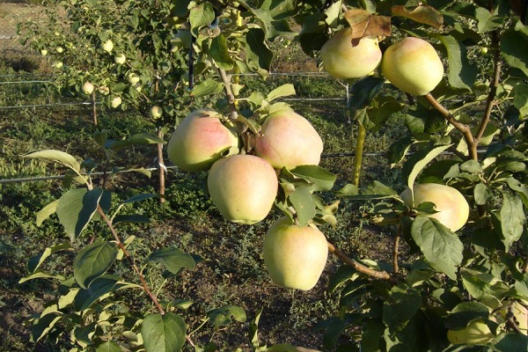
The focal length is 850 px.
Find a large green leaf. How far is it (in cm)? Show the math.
Pixel: (438, 245)
Opposite edges: (416, 216), (456, 278)
Size in the image = sqrt((456 - 416)^2 + (278 - 216)^2) = 74 px
Physical size: about 8.5 cm
Distance = focal length * physical size / size in the image = 850 * 8.5 / 74 = 97.6 cm
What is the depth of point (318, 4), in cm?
100.7
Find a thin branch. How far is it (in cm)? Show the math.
Pixel: (491, 85)
Opposite edges: (478, 143), (497, 32)
Size in the image = sqrt((497 - 478)^2 + (143 - 32)^2) = 113 px
Physical size: about 14.6 cm
Distance = focal length * physical size / size in the image = 850 * 14.6 / 113 = 109.8 cm
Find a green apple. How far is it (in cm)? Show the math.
Pixel: (295, 254)
Opposite edges: (278, 219), (310, 289)
Size in the image = sqrt((310 - 278)^2 + (289 - 219)^2) = 77 px
Physical size: about 8.9 cm
Distance = focal length * physical size / size in the image = 850 * 8.9 / 77 = 98.2 cm
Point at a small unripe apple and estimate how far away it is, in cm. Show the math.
Pixel: (442, 202)
Opposite edges: (407, 188), (467, 216)
Size in the image = sqrt((467 - 407)^2 + (216 - 188)^2) = 66 px
Physical size: about 8.2 cm
Distance = focal length * physical size / size in the image = 850 * 8.2 / 66 = 105.6 cm
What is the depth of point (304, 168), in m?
0.917
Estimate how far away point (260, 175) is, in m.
0.882
